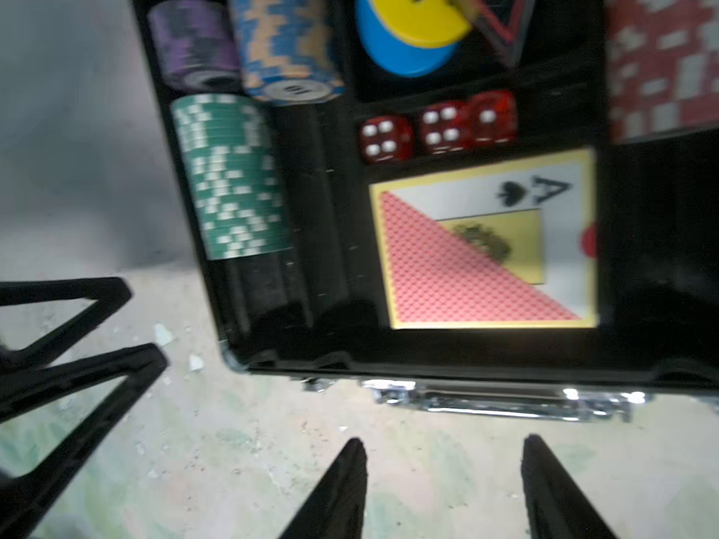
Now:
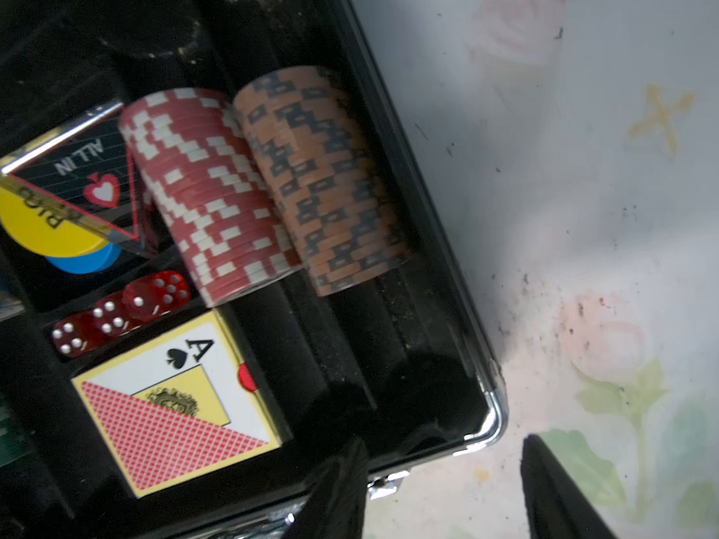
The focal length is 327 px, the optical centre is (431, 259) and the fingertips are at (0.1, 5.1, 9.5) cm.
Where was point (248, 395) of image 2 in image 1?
[582, 260]
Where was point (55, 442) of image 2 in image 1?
[312, 248]
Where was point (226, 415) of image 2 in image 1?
[543, 274]
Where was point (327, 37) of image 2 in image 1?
out of view
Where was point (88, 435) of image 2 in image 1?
[363, 250]
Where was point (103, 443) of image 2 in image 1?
[379, 263]
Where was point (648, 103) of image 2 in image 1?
out of view
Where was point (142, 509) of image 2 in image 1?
[393, 341]
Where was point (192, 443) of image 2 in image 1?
[484, 292]
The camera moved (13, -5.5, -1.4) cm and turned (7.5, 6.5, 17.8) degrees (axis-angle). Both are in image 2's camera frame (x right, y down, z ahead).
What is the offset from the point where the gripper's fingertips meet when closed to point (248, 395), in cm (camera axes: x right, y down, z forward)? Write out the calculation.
Same point in image 1: (582, 260)
Lens distortion: small
Without the rotation = (582, 260) rotated by (-7.5, -6.5, -17.8) degrees = (539, 263)
Shift in x = 539 - 248 = 291 px
Pixels from centre = 539 - 431 = 108 px
Depth = (focal length · move right - pixels from centre · move ahead) / shift = (327 · 13 - 108 · (-1.4)) / 291 = (4251 - (-151.2)) / 291 = 4402.2 / 291 = 15.1 cm
Right of the camera ≈ -8.5 cm
Down from the camera ≈ 5.9 cm
From the fingertips = (right, down, depth) - fingertips = (-8.5, 5.9, 15.1) - (0.1, 5.1, 9.5) = (-8.6, 0.8, 5.6) cm
Between the fingers? no
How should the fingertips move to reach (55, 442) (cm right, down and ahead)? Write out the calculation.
Same point in image 1: (312, 248)
Lens distortion: small
Without the rotation = (312, 248) rotated by (-7.5, -6.5, -17.8) degrees = (276, 336)
Shift in x = 276 - 55 = 221 px
Pixels from centre = 276 - 431 = -155 px
Depth = (focal length · move right - pixels from centre · move ahead) / shift = (327 · 13 - (-155) · (-1.4)) / 221 = (4251 - 217) / 221 = 4034 / 221 = 18.3 cm
Right of the camera ≈ -21.1 cm
Down from the camera ≈ 9.7 cm
From the fingertips = (right, down, depth) - fingertips = (-21.1, 9.7, 18.3) - (0.1, 5.1, 9.5) = (-21.2, 4.6, 8.8) cm
Between the fingers? no
